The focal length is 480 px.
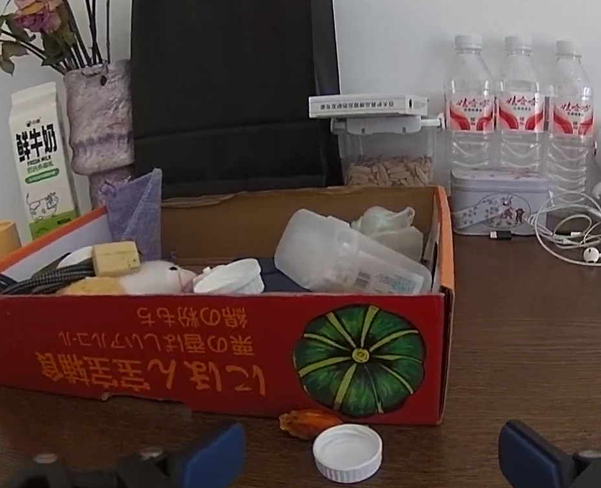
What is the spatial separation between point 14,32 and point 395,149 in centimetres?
58.9

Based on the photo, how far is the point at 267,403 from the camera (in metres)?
0.23

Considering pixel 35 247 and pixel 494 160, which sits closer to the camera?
pixel 35 247

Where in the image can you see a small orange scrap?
(308, 420)

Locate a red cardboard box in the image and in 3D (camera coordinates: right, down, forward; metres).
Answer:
[179,357], at (-0.061, 0.055, 0.231)

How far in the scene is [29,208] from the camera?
0.60 m

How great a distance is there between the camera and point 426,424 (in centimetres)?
21.4

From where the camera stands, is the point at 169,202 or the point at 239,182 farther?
the point at 239,182

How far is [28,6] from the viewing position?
1.574 feet

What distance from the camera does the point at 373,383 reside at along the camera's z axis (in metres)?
0.21

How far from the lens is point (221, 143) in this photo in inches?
22.45

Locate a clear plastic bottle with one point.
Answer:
(347, 253)

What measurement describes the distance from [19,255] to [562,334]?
0.41 meters

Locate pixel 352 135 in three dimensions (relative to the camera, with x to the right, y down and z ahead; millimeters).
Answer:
(54, -118, 513)

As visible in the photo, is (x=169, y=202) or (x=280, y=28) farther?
(x=280, y=28)

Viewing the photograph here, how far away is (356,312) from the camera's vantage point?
0.20 meters

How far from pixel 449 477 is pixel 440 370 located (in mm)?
48

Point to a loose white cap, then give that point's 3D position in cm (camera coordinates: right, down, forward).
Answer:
(347, 453), at (1.9, 8.9, 19.3)

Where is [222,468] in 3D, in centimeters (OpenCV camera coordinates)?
(-2.0, 5.3, 10.6)

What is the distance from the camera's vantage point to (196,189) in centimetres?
59.8

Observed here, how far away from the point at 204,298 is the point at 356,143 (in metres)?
0.35
